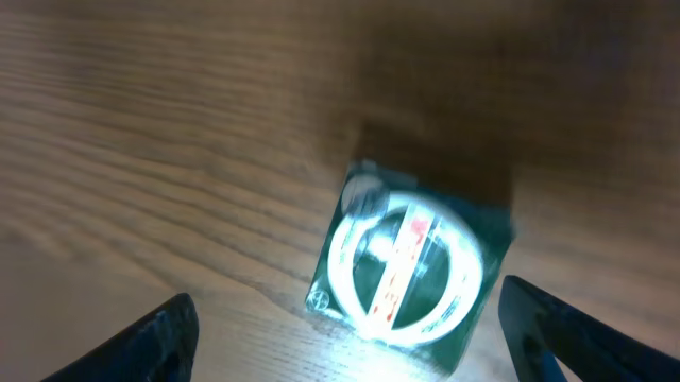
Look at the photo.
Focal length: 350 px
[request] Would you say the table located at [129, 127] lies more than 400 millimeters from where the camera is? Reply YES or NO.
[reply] NO
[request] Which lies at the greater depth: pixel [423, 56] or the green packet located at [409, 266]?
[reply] Pixel [423, 56]
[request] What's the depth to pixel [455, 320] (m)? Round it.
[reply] 0.12 meters
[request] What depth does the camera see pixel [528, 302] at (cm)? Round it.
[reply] 8 centimeters
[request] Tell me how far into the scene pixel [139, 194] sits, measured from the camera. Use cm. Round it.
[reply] 19 centimeters
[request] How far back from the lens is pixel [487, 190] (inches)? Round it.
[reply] 6 inches
